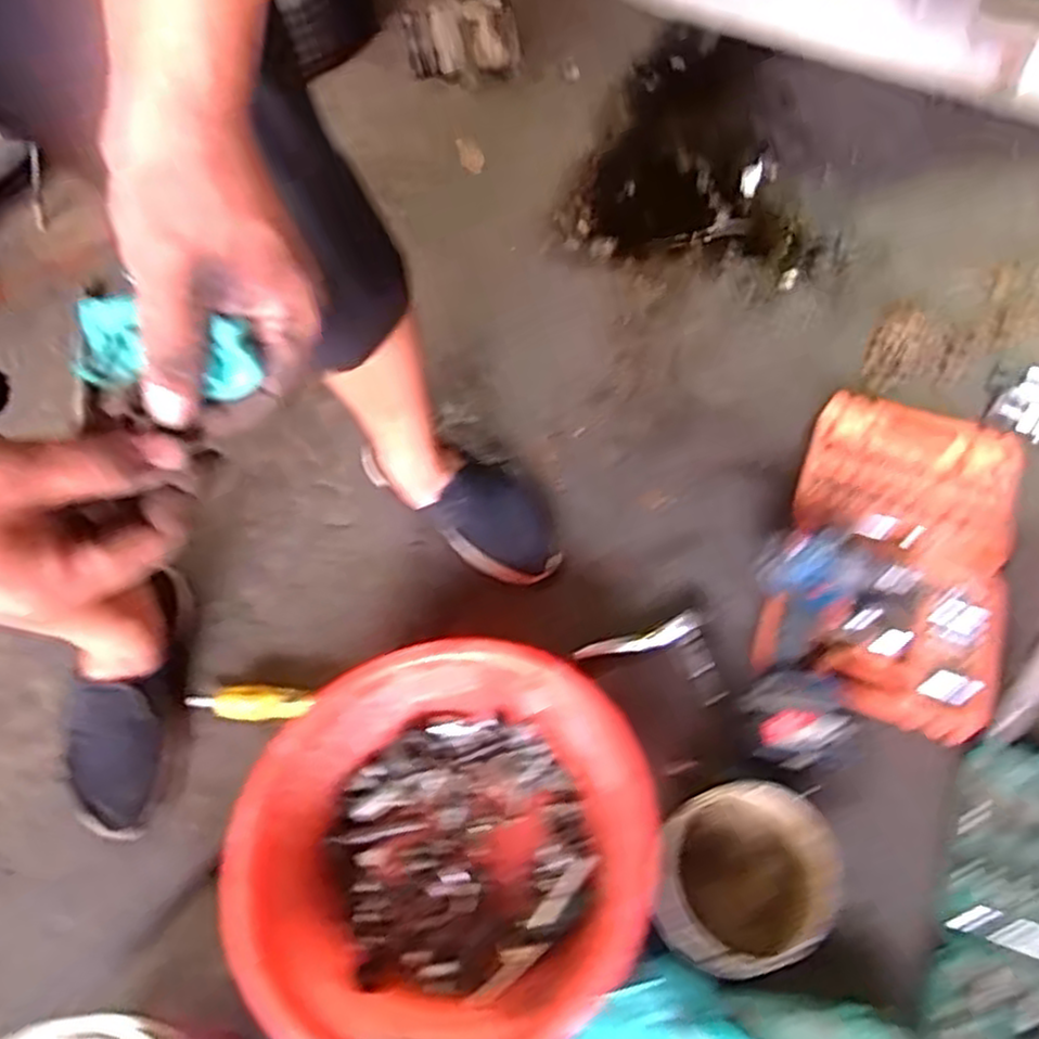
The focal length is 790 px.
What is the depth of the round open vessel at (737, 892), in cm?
76.1
